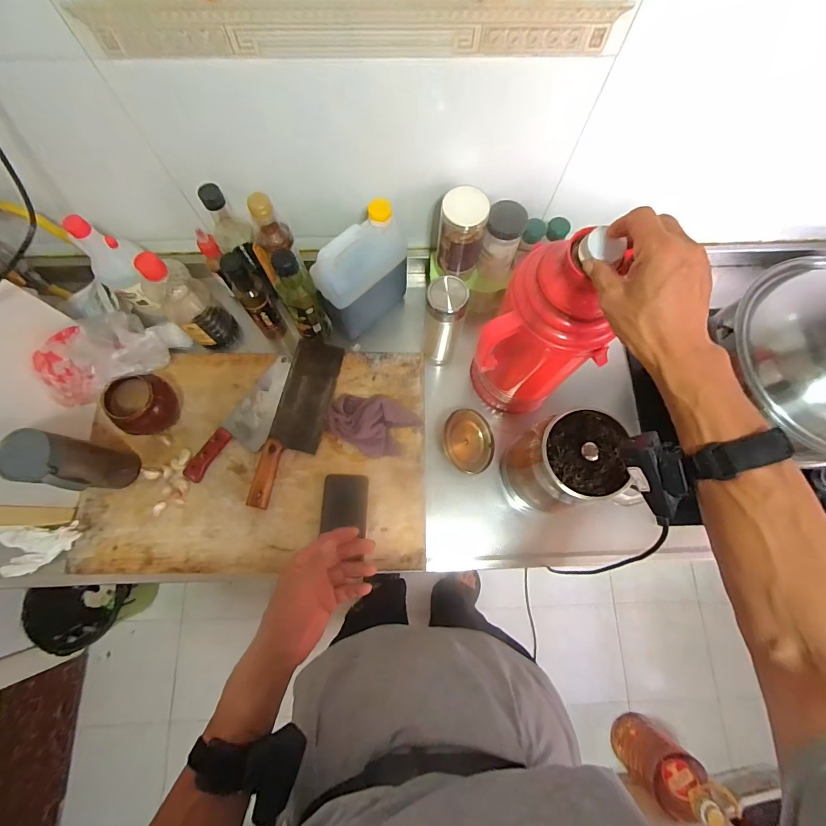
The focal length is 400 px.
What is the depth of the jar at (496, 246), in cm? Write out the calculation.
Edges: (512, 200), (488, 292)
Real size parallel to the image plane ≈ 16.2 cm
Size in the image = sqrt((512 - 488)^2 + (292 - 200)^2) = 95 px
Distance from the camera = focal length * real size / size in the image = 400 * 16.2 / 95 = 68.2 cm
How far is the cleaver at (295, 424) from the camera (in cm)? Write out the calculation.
Edges: (321, 340), (262, 510)
Real size parallel to the image plane ≈ 31.5 cm
Size in the image = sqrt((321 - 262)^2 + (510 - 340)^2) = 180 px
Distance from the camera = focal length * real size / size in the image = 400 * 31.5 / 180 = 70.0 cm
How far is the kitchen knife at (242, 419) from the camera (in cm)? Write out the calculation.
Edges: (290, 363), (188, 481)
Real size parallel to the image plane ≈ 28.5 cm
Size in the image = sqrt((290 - 188)^2 + (481 - 363)^2) = 156 px
Distance from the camera = focal length * real size / size in the image = 400 * 28.5 / 156 = 73.1 cm
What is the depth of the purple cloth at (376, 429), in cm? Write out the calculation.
Edges: (326, 424), (419, 424)
Real size parallel to the image plane ≈ 16.7 cm
Size in the image = 419 - 326 = 93 px
Distance from the camera = focal length * real size / size in the image = 400 * 16.7 / 93 = 71.8 cm
